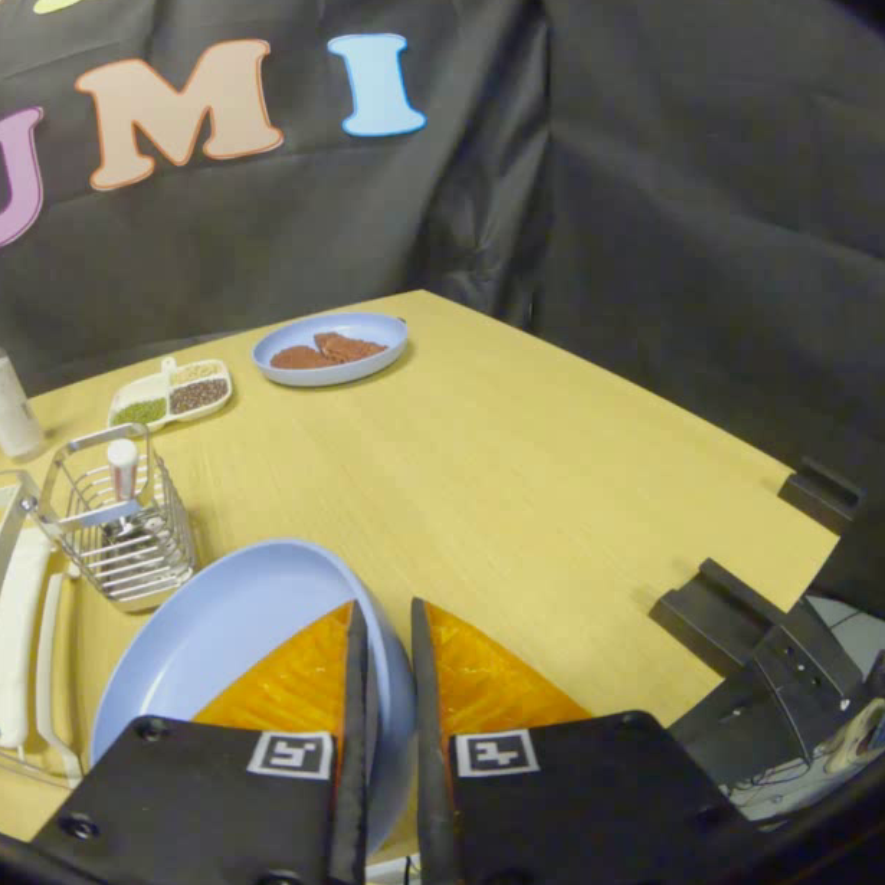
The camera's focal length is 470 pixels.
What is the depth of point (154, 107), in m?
0.565
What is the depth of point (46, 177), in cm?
55.4
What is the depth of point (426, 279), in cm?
92.5
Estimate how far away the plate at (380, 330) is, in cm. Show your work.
Physical span ≈ 20.6 cm
Opposite edges: (253, 360), (408, 338)
Apparent span = sqrt((408 - 253)^2 + (360 - 338)^2) = 157 px
Distance = focal length * physical span / apparent span = 470 * 20.6 / 157 = 61.7 cm
